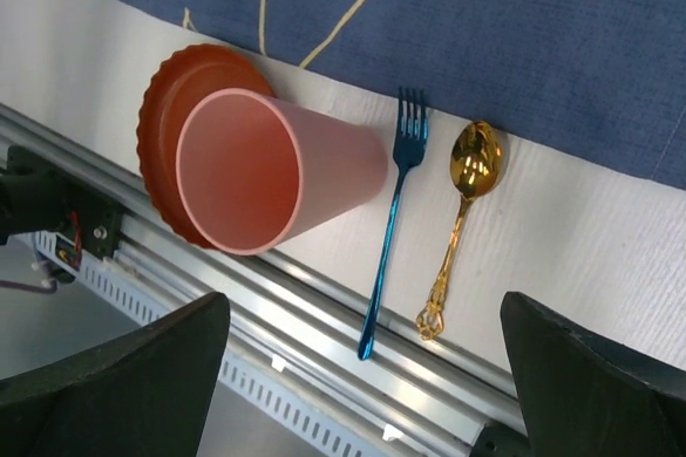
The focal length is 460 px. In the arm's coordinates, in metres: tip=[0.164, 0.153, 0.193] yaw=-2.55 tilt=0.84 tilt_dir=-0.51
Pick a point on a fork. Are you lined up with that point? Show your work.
Fork: pixel (411, 143)
Where the gripper would land if lowered vertically: (486, 231)
Gap right in the picture ≈ -0.054 m
Gap up in the picture ≈ 0.059 m
Picture right, in the arm's axes = (cos(yaw), sin(yaw)) = (cos(-2.55), sin(-2.55)) = (-0.830, -0.558)
Picture up, in the arm's axes = (-sin(yaw), cos(yaw)) = (0.558, -0.830)
Move = gap right * picture right + gap up * picture up = -0.054 * (-0.830, -0.558) + 0.059 * (0.558, -0.830) = (0.078, -0.019) m
Goal = tip + move = (0.164, 0.153) + (0.078, -0.019) = (0.242, 0.134) m
Length of the move = sqrt(0.078^2 + (-0.019)^2) = 0.080 m
Lined up (within 0.02 m)? 0.080 >= 0.02, so no
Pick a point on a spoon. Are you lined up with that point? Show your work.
Spoon: pixel (475, 166)
Where the gripper would land if lowered vertically: (486, 231)
Gap right in the picture ≈ -0.004 m
Gap up in the picture ≈ 0.044 m
Picture right, in the arm's axes = (cos(yaw), sin(yaw)) = (cos(-2.55), sin(-2.55)) = (-0.830, -0.558)
Picture up, in the arm's axes = (-sin(yaw), cos(yaw)) = (0.558, -0.830)
Move = gap right * picture right + gap up * picture up = -0.004 * (-0.830, -0.558) + 0.044 * (0.558, -0.830) = (0.028, -0.034) m
Goal = tip + move = (0.164, 0.153) + (0.028, -0.034) = (0.192, 0.119) m
Length of the move = sqrt(0.028^2 + (-0.034)^2) = 0.044 m
Lined up (within 0.02 m)? 0.044 >= 0.02, so no
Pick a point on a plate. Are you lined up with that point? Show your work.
Plate: pixel (199, 70)
Where the gripper would land if lowered vertically: (486, 231)
Gap right in the picture ≈ -0.253 m
Gap up in the picture ≈ 0.124 m
Picture right, in the arm's axes = (cos(yaw), sin(yaw)) = (cos(-2.55), sin(-2.55)) = (-0.830, -0.558)
Picture up, in the arm's axes = (-sin(yaw), cos(yaw)) = (0.558, -0.830)
Move = gap right * picture right + gap up * picture up = -0.253 * (-0.830, -0.558) + 0.124 * (0.558, -0.830) = (0.279, 0.038) m
Goal = tip + move = (0.164, 0.153) + (0.279, 0.038) = (0.443, 0.191) m
Length of the move = sqrt(0.279^2 + 0.038^2) = 0.282 m
Lined up (within 0.02 m)? 0.282 >= 0.02, so no
